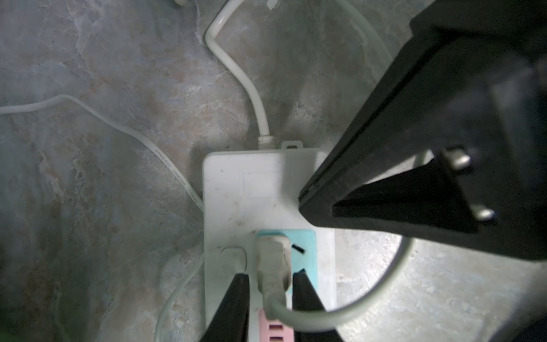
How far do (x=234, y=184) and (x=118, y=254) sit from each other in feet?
0.362

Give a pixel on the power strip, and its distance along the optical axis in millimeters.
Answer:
(251, 189), 114 millimeters

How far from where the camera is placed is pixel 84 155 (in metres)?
0.147

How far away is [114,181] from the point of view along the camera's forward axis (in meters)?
0.146

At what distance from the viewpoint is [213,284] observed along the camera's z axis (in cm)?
11.7

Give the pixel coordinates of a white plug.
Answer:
(272, 257)

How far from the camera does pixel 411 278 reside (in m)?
0.137

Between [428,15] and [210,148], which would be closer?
[428,15]

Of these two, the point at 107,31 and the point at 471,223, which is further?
the point at 107,31

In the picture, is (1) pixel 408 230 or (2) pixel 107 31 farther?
(2) pixel 107 31

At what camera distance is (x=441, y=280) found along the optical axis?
0.445 feet

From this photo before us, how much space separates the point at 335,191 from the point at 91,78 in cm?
19.5

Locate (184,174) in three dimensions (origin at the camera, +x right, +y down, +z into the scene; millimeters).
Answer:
(-64, 1, 143)

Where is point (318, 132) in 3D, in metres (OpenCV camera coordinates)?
(0.035, -0.027, 0.139)

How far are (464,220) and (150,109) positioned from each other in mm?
188

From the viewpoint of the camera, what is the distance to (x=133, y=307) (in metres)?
0.143

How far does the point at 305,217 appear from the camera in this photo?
104 millimetres

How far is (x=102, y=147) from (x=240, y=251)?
0.432 ft

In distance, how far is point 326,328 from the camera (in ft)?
0.201
